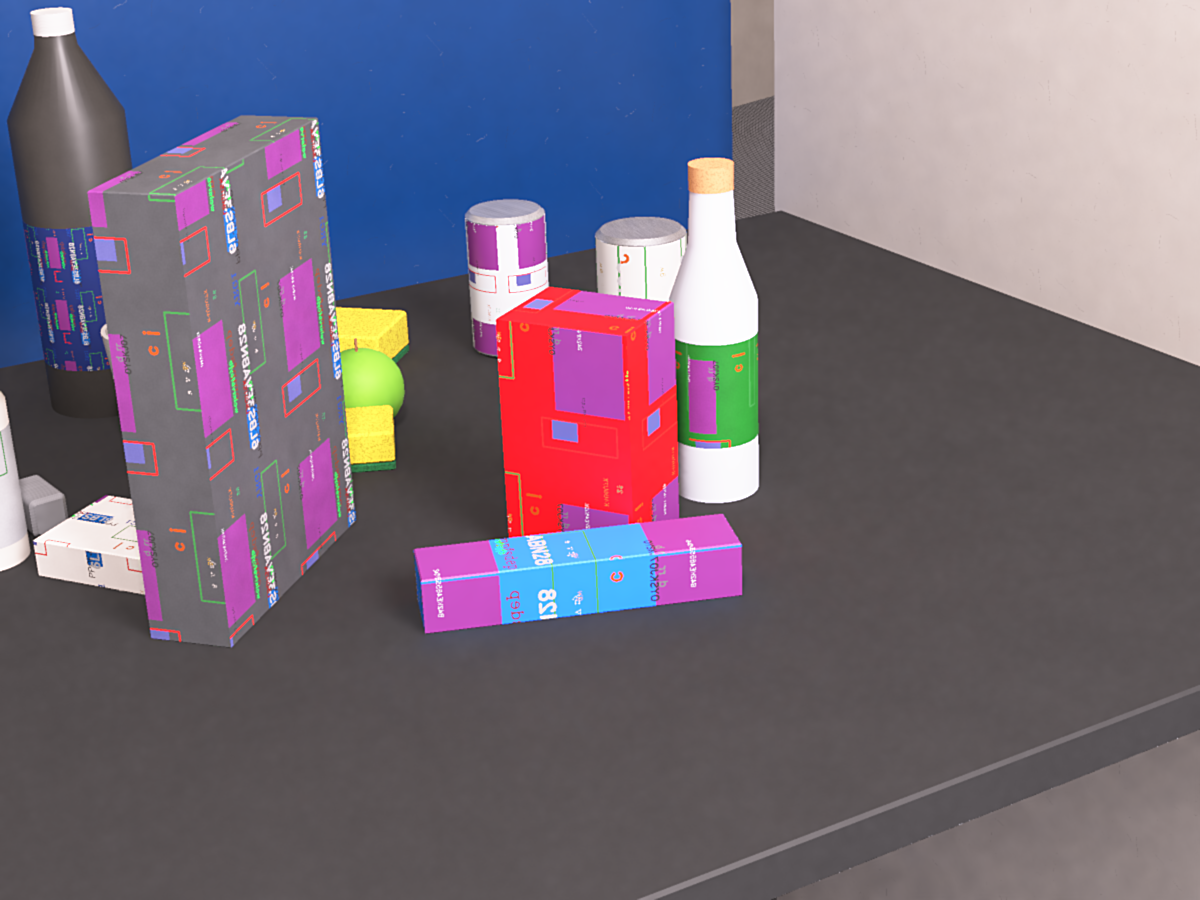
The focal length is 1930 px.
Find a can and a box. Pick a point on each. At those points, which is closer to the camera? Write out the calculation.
Can: at (503, 263), depth ≈ 157.5 cm
Box: at (588, 411), depth ≈ 120.0 cm
Depths: 120.0 < 157.5
Closer: box
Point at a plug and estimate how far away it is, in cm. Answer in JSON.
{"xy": [42, 505], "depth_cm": 130.8}
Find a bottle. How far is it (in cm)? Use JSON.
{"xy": [53, 186], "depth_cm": 145.0}
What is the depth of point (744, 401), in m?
1.306
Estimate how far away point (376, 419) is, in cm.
141.3
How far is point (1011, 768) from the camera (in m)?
1.012
